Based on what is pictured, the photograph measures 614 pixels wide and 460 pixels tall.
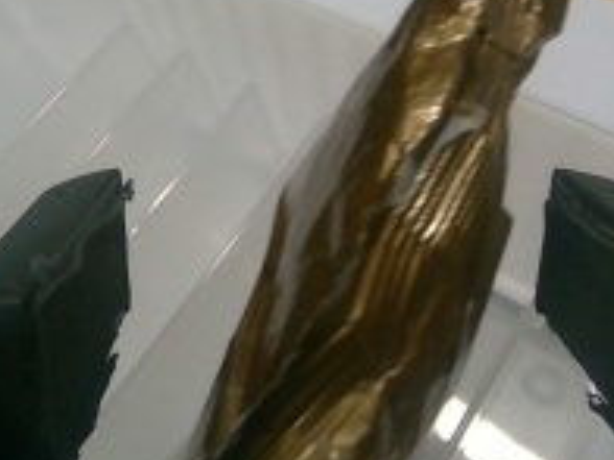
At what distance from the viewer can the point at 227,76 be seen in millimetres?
220

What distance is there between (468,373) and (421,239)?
14.4 cm

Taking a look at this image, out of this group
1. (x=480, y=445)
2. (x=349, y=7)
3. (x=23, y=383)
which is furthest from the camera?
(x=349, y=7)

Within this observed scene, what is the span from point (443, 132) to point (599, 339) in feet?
0.106

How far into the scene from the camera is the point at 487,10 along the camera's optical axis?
3.01 inches

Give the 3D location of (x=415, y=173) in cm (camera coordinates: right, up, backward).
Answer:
(1.3, 0.7, -8.6)

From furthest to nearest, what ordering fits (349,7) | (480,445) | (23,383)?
1. (349,7)
2. (480,445)
3. (23,383)

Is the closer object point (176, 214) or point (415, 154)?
point (415, 154)

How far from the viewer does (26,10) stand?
8.71 inches

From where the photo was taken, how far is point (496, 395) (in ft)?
0.716

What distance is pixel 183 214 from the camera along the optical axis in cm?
22.1

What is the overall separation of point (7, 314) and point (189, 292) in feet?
0.510

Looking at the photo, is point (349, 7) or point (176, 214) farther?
point (349, 7)

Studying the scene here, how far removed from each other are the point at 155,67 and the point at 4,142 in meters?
0.061

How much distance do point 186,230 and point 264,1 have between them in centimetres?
7.8

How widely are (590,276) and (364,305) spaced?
0.031 metres

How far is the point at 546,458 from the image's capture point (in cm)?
21.0

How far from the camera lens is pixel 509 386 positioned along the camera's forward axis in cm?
21.9

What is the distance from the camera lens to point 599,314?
86 mm

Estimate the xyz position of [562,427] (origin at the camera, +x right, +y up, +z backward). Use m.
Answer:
(0.077, -0.059, -0.213)

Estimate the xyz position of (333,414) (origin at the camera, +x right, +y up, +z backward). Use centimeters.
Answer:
(0.3, -2.0, -7.6)

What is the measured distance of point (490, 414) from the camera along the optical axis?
0.217 metres
